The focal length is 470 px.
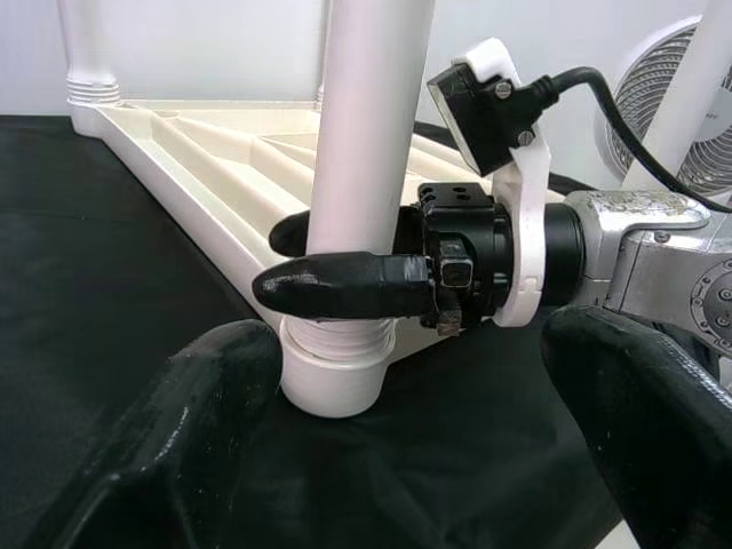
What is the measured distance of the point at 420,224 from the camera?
19.6 cm

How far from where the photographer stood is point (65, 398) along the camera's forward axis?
17.6cm

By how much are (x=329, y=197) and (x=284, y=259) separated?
11.1 cm

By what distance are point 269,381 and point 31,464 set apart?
0.12 meters

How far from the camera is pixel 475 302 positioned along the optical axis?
0.19 m

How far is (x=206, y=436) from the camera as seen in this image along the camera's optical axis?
0.209 ft

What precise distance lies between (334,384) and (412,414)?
0.142 ft

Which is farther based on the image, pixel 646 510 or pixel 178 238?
pixel 178 238

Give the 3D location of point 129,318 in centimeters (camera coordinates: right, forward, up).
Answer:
(-11.7, 22.4, -2.1)

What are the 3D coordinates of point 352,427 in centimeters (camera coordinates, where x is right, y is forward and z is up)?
(-0.7, 19.4, -6.4)

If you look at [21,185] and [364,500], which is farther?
[21,185]

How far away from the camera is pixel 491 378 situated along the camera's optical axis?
0.801 feet

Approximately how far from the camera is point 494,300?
188 mm

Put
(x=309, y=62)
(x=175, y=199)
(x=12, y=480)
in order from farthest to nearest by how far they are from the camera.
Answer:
(x=309, y=62)
(x=175, y=199)
(x=12, y=480)

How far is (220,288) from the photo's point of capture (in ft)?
0.85

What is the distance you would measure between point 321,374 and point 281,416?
0.083 ft

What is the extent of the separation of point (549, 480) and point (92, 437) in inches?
7.22

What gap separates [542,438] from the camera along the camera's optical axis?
8.54 inches

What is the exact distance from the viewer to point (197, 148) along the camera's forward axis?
0.38m

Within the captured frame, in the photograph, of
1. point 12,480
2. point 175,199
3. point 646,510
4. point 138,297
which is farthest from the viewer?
point 175,199

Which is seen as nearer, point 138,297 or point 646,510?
point 646,510

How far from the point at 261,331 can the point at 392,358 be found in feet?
0.49

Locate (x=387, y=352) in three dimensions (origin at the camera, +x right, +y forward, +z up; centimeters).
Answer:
(0.7, 19.8, -3.3)
